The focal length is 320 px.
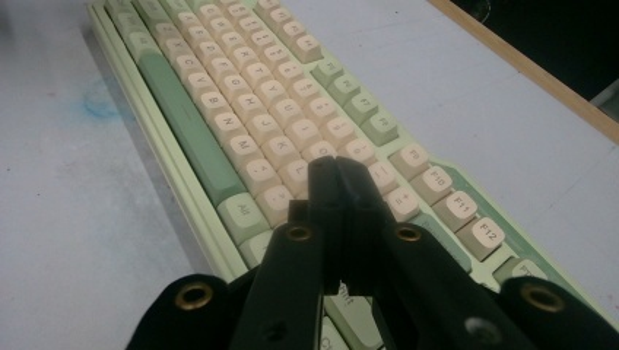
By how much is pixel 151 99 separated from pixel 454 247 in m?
0.187

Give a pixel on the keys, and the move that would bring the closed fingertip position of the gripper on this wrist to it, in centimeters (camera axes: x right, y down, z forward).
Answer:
(241, 80), offset (-5.2, -6.6, 9.0)

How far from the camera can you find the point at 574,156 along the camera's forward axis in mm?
289

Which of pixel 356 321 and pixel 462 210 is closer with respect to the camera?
pixel 356 321

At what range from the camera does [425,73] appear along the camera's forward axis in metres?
0.315

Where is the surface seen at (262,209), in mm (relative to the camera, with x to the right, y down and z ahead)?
(-23, 17, 159)

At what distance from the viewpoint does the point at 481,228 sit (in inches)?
6.45

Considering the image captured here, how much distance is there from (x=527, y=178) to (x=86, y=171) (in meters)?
0.313

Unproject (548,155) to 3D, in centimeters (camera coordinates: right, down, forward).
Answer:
(21.4, -1.7, 28.1)

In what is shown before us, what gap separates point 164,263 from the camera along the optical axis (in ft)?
0.515

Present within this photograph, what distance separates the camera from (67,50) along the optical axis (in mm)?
227

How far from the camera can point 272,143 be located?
0.178 meters

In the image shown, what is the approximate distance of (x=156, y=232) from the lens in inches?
6.50

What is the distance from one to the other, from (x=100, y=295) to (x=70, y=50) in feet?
0.606

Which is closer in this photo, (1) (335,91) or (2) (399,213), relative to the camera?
(2) (399,213)

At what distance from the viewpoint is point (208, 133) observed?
17.6 centimetres

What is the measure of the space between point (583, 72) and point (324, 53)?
5.244ft

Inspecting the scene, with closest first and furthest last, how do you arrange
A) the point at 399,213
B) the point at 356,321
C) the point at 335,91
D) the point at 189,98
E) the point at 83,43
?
the point at 356,321
the point at 399,213
the point at 189,98
the point at 335,91
the point at 83,43
